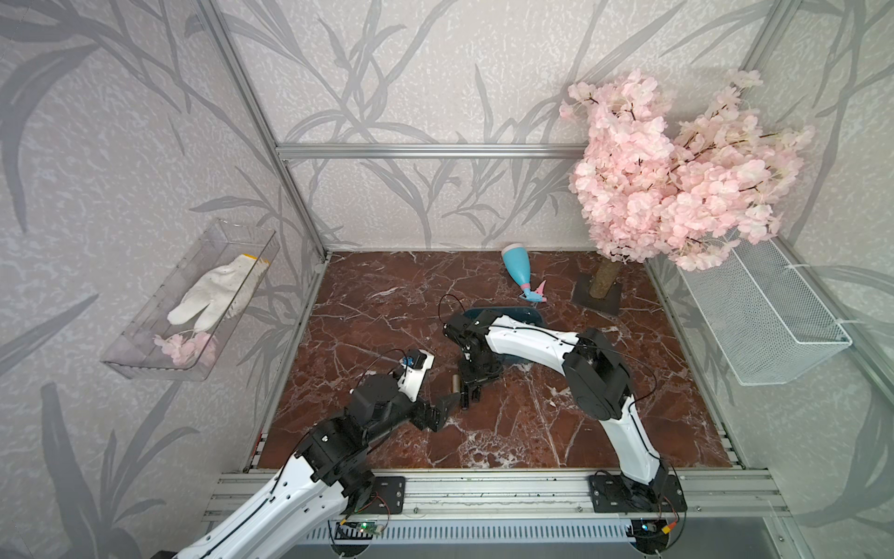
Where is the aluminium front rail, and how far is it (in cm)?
(514, 496), 76.2 cm
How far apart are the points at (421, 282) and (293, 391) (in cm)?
48.2
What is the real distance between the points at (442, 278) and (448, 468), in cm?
57.3
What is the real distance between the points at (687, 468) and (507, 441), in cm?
41.7
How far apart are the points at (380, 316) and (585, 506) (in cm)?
72.0
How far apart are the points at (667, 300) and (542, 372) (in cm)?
54.7
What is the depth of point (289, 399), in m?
0.89
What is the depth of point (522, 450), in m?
0.81
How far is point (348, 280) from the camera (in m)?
1.15
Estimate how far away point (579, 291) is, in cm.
111.7
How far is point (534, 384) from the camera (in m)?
0.92
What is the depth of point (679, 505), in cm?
73.4
